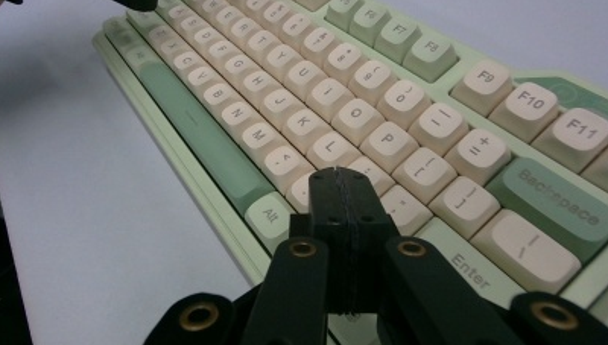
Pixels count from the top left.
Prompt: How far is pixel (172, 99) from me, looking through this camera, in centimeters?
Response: 17.6 cm

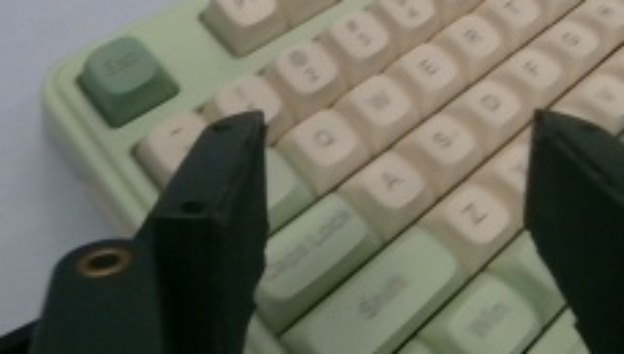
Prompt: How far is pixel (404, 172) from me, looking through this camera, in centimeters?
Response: 14.4 cm

